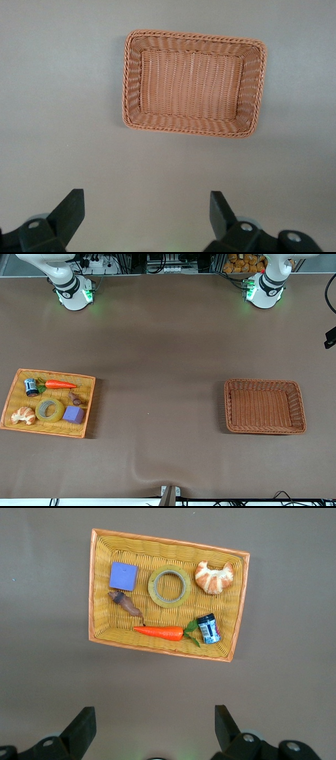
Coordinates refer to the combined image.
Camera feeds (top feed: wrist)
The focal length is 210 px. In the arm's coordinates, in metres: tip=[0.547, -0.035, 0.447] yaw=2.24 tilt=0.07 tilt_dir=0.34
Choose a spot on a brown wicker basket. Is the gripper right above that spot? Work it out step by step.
Brown wicker basket: pixel (195, 127)
Where the gripper would land: (160, 121)
Error right in the image ≈ 0.092 m
Error up in the image ≈ -0.018 m
Image right, in the arm's axes = (cos(yaw), sin(yaw)) = (cos(2.24), sin(2.24)) = (-0.620, 0.784)
Image up, in the arm's axes = (-sin(yaw), cos(yaw)) = (-0.784, -0.620)
Move = error right × image right + error up × image up = 0.092 × (-0.620, 0.784) + (-0.018) × (-0.784, -0.620) = (-0.043, 0.083) m
New position = tip + move = (0.547, -0.035) + (-0.043, 0.083) = (0.504, 0.048) m
Distance to move = √((-0.043)² + 0.083²) = 0.093 m
Lined up (within 0.02 m)? 0.093 ≥ 0.02, so no
